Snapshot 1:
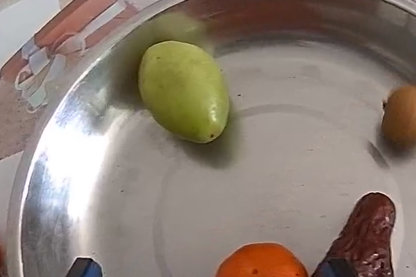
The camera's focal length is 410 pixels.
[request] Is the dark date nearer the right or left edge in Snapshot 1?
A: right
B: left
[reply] A: right
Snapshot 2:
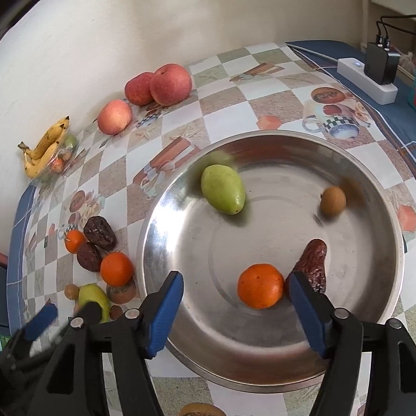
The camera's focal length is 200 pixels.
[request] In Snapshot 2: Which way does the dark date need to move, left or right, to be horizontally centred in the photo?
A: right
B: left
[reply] B: left
